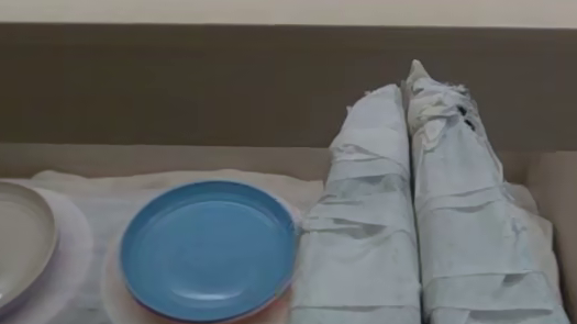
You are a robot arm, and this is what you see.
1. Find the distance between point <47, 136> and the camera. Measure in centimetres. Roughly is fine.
46 centimetres.
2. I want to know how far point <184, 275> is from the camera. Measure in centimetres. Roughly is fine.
75 centimetres.
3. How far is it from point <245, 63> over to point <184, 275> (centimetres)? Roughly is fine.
40 centimetres.
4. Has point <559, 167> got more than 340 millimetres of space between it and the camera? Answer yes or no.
Yes.
